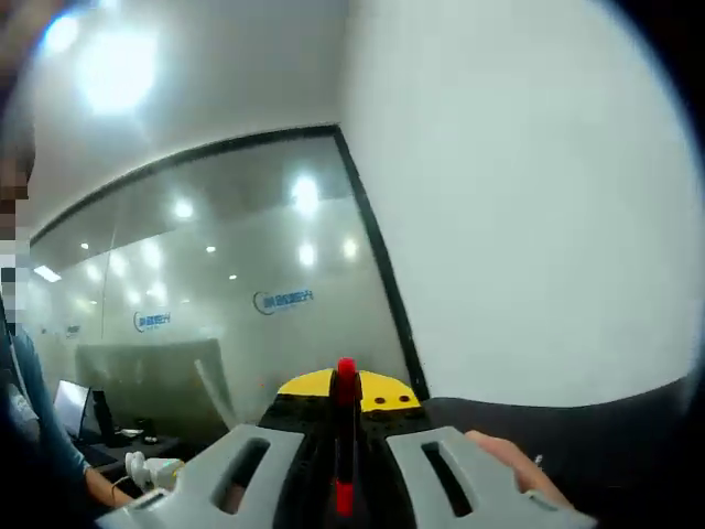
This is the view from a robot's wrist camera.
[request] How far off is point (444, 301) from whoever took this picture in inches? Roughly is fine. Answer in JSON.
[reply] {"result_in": 26}
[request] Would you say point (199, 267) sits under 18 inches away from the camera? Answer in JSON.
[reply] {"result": false}
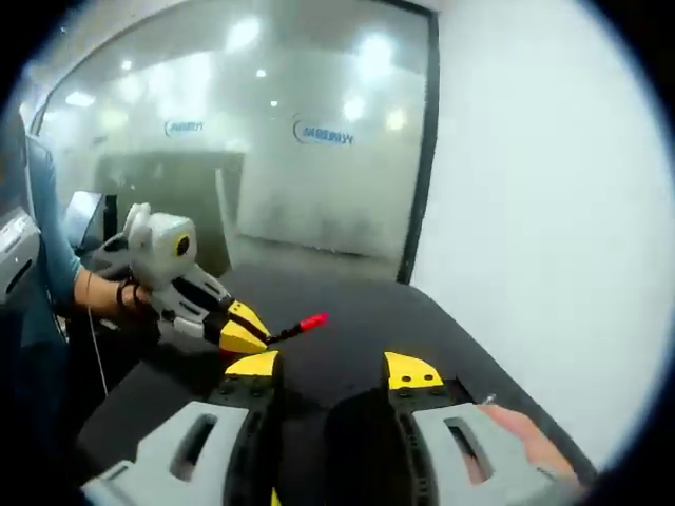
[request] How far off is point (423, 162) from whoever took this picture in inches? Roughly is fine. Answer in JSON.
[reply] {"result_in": 33}
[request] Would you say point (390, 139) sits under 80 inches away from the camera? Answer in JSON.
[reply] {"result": true}
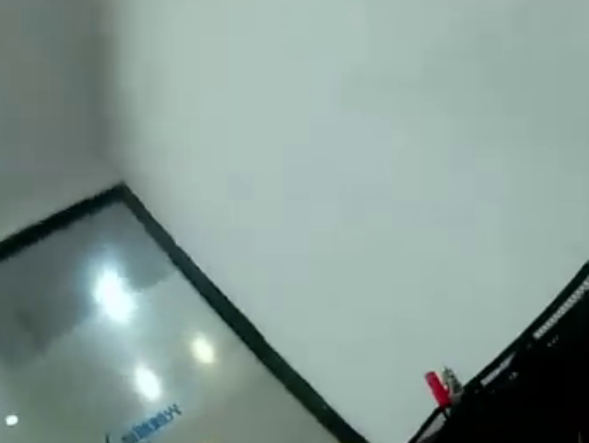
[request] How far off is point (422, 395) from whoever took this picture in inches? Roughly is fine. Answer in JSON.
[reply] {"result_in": 26}
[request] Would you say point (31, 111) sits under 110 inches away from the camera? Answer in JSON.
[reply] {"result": true}
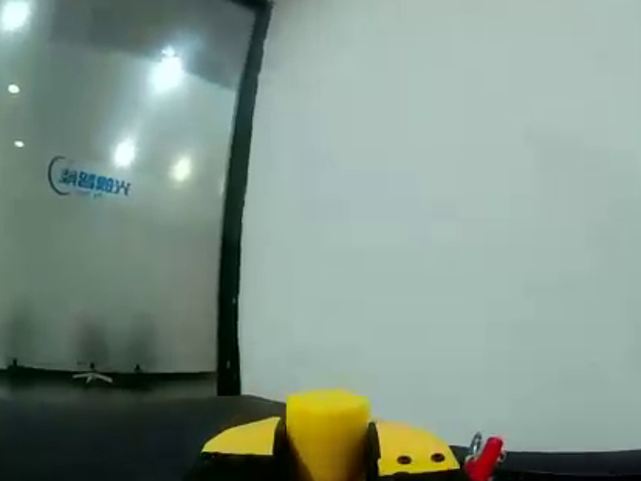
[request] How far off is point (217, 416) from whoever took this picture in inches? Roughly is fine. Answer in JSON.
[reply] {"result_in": 22}
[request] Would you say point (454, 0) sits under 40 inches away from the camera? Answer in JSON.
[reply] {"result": true}
